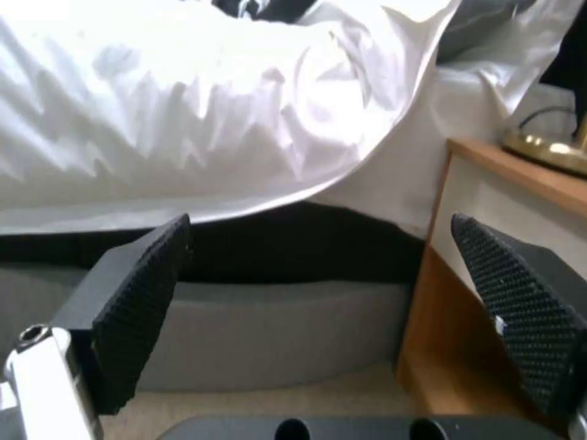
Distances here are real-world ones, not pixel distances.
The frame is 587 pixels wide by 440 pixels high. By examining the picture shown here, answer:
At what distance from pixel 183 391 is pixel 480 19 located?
0.79 m

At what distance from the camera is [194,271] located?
1.895 ft

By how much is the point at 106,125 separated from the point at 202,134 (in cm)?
13.1

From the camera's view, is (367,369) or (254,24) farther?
(367,369)

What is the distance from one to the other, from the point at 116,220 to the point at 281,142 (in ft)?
0.89

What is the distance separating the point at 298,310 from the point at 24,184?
0.49m

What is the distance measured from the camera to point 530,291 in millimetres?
82

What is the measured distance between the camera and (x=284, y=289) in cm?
62.8

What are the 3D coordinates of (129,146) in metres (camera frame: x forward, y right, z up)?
(0.421, -0.235, 0.074)

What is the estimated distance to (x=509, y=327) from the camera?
9.0 centimetres

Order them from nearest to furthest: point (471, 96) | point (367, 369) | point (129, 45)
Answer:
1. point (129, 45)
2. point (471, 96)
3. point (367, 369)

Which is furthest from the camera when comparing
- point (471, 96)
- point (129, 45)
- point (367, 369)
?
point (367, 369)

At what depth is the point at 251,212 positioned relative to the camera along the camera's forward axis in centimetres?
46.2

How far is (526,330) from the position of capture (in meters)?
0.08

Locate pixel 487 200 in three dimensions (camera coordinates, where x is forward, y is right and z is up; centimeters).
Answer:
(48.6, 31.2, 1.9)

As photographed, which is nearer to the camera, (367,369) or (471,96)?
(471,96)

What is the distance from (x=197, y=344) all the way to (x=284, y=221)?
0.27 meters

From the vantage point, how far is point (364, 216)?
0.60m

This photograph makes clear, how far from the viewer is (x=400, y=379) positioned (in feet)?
2.41

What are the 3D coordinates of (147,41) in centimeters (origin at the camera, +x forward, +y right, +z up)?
(40.3, -20.1, 17.7)

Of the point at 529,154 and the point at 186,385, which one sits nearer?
the point at 529,154

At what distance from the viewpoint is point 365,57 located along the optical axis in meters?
0.44

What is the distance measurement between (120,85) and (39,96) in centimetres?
10.8
